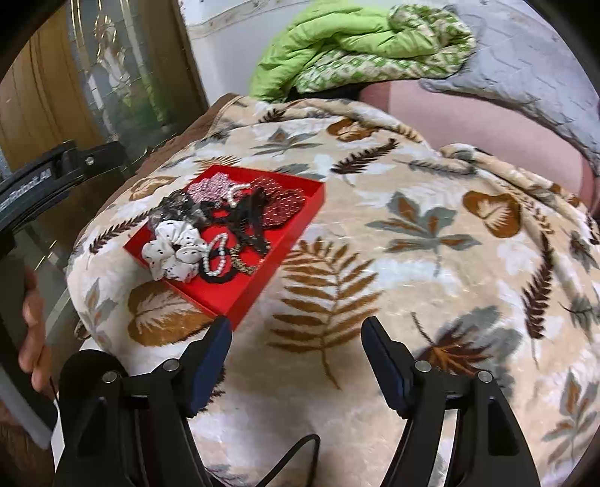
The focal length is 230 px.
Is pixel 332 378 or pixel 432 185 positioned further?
pixel 432 185

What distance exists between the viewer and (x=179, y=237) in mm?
270

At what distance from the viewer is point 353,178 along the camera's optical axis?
14.89 inches

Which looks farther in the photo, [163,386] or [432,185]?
[432,185]

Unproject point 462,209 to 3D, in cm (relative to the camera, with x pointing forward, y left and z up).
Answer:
(29.9, -27.3, 8.0)

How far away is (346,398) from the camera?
6.66 inches

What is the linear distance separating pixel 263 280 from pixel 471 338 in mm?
239

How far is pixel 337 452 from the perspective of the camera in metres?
0.139

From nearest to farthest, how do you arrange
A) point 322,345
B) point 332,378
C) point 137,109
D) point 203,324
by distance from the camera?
point 332,378
point 322,345
point 203,324
point 137,109

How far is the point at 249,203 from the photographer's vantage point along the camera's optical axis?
292mm

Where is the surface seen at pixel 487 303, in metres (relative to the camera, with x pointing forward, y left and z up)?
(0.193, -0.219, -0.052)

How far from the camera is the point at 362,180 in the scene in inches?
14.60

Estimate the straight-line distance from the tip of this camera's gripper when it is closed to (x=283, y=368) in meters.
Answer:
0.094

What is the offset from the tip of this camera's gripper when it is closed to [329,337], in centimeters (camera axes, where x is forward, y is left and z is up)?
(8.1, -3.1, -4.0)

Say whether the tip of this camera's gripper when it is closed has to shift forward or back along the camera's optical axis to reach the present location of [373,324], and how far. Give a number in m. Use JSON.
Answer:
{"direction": "back", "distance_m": 0.026}

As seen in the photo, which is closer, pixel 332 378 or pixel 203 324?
pixel 332 378

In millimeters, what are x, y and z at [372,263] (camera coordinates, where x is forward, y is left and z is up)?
(262, -90, -7)

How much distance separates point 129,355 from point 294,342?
21.3 centimetres

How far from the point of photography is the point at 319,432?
15.3 cm

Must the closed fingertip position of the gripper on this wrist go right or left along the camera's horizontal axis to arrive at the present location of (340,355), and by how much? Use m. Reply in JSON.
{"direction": "right", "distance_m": 0.040}

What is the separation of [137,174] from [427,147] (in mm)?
834

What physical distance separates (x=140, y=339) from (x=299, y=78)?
0.762 m

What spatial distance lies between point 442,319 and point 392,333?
61 mm

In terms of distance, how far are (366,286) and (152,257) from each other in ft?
0.801

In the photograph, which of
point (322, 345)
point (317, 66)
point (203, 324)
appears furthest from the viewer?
point (317, 66)

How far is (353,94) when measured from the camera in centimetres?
52.0

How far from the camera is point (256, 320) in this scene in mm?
233
